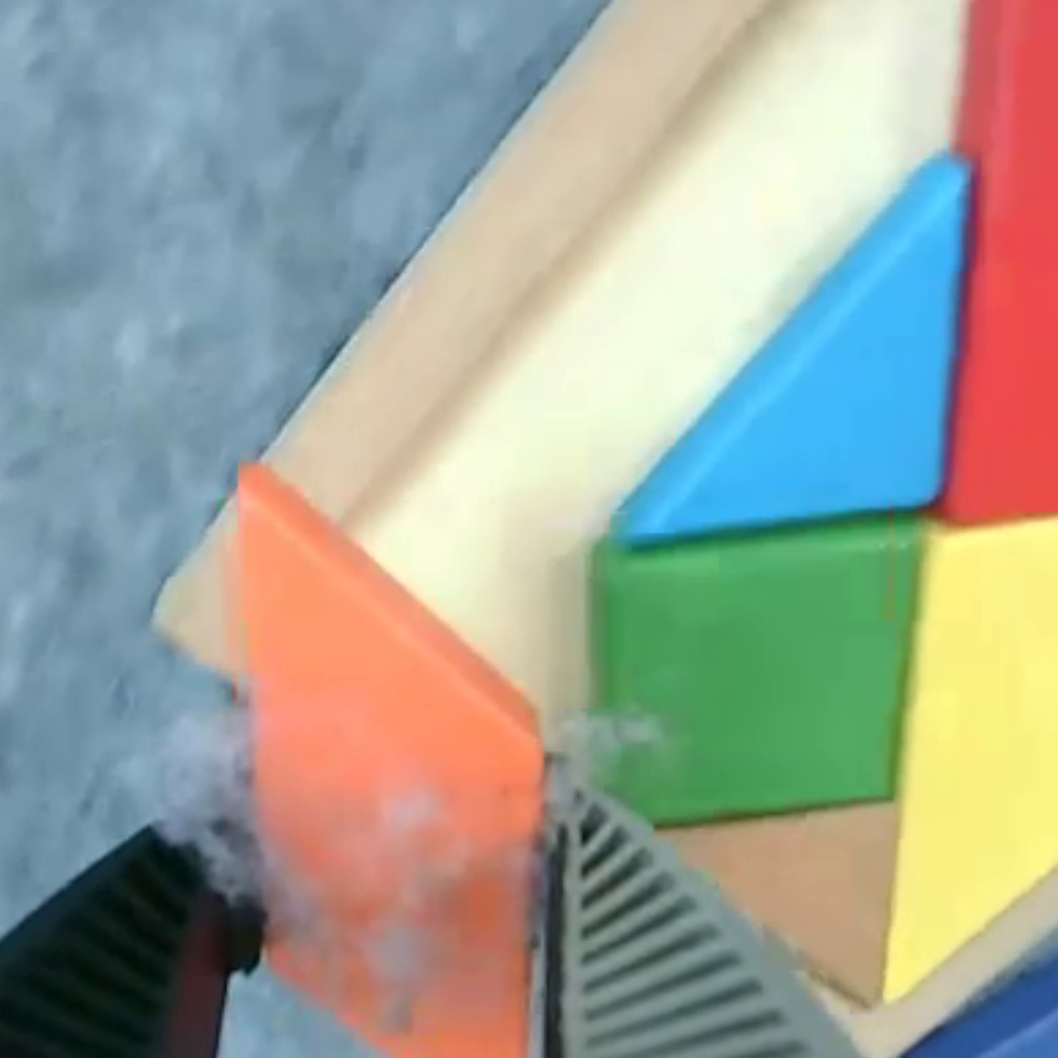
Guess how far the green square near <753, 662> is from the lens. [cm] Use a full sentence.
Relative to the camera, the green square near <753, 662> sits at a depth of 13.9 centimeters.
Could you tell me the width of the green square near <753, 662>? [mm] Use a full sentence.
The span of the green square near <753, 662> from edge to edge is 35 millimeters.
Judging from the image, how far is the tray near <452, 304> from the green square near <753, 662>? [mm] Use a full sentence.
Between the tray near <452, 304> and the green square near <753, 662>, the distance is 53 millimeters.
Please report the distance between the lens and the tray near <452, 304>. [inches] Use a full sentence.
The tray near <452, 304> has a depth from the camera of 4.8 inches.
